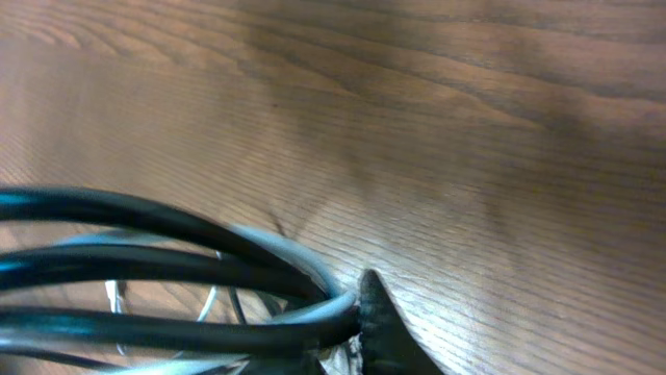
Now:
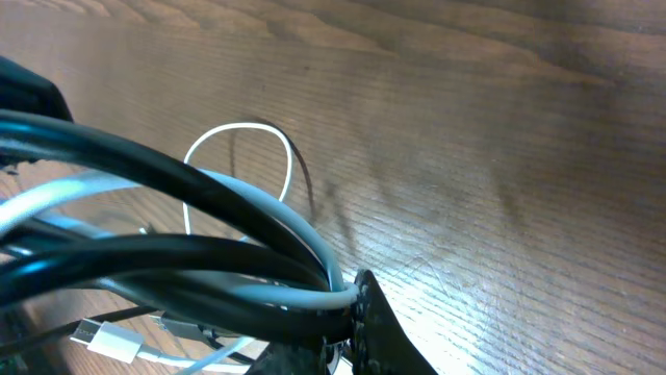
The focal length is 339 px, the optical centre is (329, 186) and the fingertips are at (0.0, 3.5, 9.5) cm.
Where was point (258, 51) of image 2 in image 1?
[228, 88]
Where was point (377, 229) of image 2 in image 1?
[342, 259]
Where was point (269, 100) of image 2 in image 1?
[238, 135]
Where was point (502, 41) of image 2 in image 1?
[450, 86]
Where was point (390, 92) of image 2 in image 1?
[353, 130]
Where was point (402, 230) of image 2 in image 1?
[366, 261]
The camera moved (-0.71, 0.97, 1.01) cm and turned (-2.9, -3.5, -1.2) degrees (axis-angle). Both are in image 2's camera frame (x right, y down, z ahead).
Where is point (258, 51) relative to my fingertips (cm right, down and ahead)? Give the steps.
In image 1: (228, 88)
Lens distortion: small
With the camera's turn undone = (228, 88) rotated by (2.9, 3.5, 1.2) degrees = (251, 69)
Shift in y = 69 − 51 = 18 px
Pixels from centre = 69 − 186 = -117 px
Depth = (focal length × move down − pixels from centre × move ahead) ÷ shift = (339 × 0.97 − (-117) × 1.01) ÷ 18 = (328.83 − (-118.17)) ÷ 18 = 447 ÷ 18 = 24.8 cm
Right of the camera = (x − centre x) × depth ÷ focal length = (258 − 329) × 24.8 ÷ 339 = -5.2 cm
Down from the camera = (y − centre y) × depth ÷ focal length = (51 − 186) × 24.8 ÷ 339 = -9.9 cm
From the fingertips = (right, down, depth) − fingertips = (-5.2, -9.9, 24.8) − (0.0, 3.5, 9.5) = (-5.2, -13.4, 15.3) cm
Between the fingers? no
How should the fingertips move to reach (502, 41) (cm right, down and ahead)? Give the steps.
In image 1: (450, 86)
Lens distortion: small
With the camera's turn undone = (450, 86) rotated by (2.9, 3.5, 1.2) degrees = (479, 67)
Shift in y = 67 − 41 = 26 px
Pixels from centre = 67 − 186 = -119 px
Depth = (focal length × move down − pixels from centre × move ahead) ÷ shift = (339 × 0.97 − (-119) × 1.01) ÷ 26 = (328.83 − (-120.19)) ÷ 26 = 449.02 ÷ 26 = 17.3 cm
Right of the camera = (x − centre x) × depth ÷ focal length = (502 − 329) × 17.3 ÷ 339 = 8.8 cm
Down from the camera = (y − centre y) × depth ÷ focal length = (41 − 186) × 17.3 ÷ 339 = -7.4 cm
From the fingertips = (right, down, depth) − fingertips = (8.8, -7.4, 17.3) − (0.0, 3.5, 9.5) = (8.8, -10.9, 7.8) cm
Between the fingers? no
